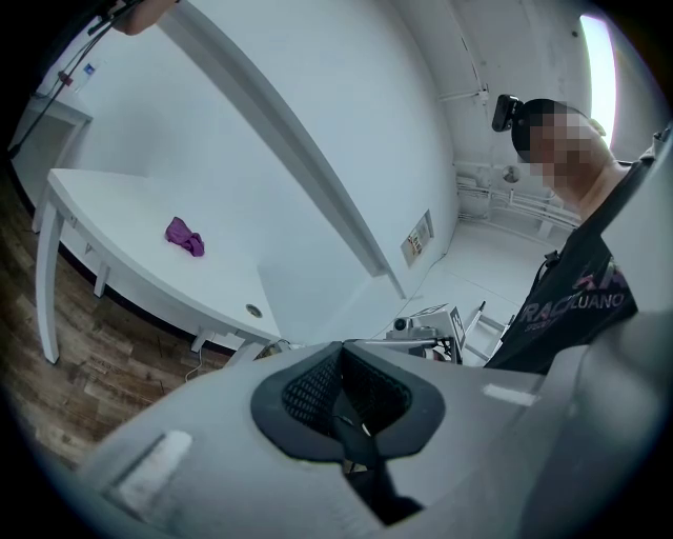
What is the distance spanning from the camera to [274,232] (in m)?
0.897

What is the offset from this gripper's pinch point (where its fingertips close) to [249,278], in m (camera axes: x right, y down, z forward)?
(-0.425, 0.008, 0.581)

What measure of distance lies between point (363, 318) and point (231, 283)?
1.407 metres

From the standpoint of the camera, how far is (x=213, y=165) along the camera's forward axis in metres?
0.587

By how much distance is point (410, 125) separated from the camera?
959 millimetres

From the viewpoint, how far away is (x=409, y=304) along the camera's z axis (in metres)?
1.886

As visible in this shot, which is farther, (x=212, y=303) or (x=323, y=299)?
(x=323, y=299)

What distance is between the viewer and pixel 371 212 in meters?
1.060

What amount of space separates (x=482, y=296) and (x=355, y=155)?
1.991 m

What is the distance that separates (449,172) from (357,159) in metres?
1.428

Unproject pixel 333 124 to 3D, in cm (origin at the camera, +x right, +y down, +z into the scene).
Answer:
(-2.4, -75.7, 69.0)

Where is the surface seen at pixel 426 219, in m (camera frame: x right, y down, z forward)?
(0.954, -0.499, 1.562)

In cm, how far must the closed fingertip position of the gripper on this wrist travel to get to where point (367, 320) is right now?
170.1

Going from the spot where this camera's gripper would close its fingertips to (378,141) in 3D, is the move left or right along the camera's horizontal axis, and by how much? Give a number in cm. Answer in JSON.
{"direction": "right", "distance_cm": 25.3}

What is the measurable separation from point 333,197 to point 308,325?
105.5cm

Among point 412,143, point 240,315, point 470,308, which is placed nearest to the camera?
point 240,315

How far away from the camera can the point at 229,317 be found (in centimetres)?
35.8

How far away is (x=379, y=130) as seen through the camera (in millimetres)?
842

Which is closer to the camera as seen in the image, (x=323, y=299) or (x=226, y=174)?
(x=226, y=174)

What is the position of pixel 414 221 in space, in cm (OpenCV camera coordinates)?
(72.5, -41.6, 139.6)

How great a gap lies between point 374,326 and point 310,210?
1.486 meters

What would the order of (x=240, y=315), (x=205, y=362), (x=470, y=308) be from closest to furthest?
(x=240, y=315) < (x=205, y=362) < (x=470, y=308)

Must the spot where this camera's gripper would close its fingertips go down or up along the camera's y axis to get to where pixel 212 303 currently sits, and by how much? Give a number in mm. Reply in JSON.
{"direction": "down", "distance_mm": 45}

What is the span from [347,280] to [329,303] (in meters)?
0.256

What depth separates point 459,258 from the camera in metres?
1.867

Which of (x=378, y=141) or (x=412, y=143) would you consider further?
(x=412, y=143)

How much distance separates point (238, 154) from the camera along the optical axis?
2.063 feet
